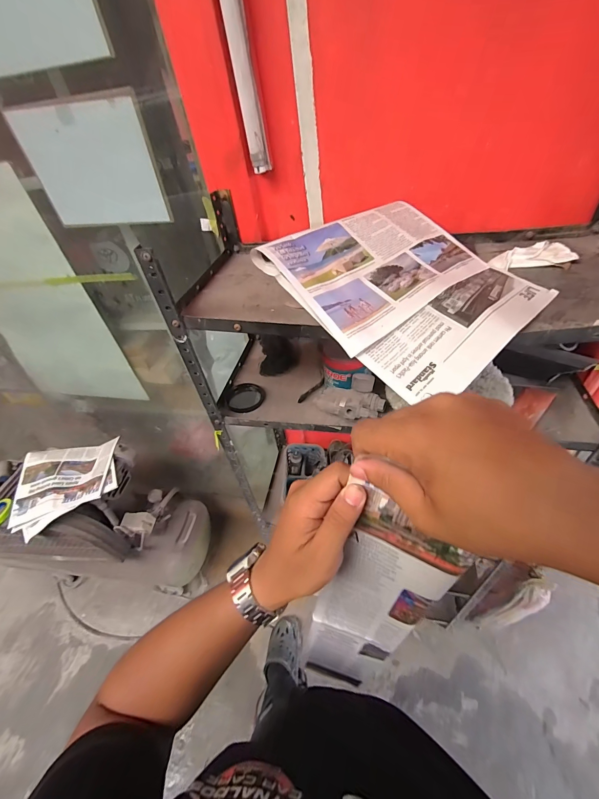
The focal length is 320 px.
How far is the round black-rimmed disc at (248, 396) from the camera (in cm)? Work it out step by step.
Opposite edges: (226, 398), (265, 398)
True size ≈ 8.8 cm
Apparent size = 265 − 226 = 39 px
Depth = focal length × true size ÷ apparent size = 320 × 8.8 ÷ 39 = 72.2 cm
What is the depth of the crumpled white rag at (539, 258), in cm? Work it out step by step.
Opposite edges: (488, 263), (576, 253)
True size ≈ 15.4 cm
Apparent size = √((576 − 488)² + (263 − 253)²) = 89 px
Depth = focal length × true size ÷ apparent size = 320 × 15.4 ÷ 89 = 55.4 cm
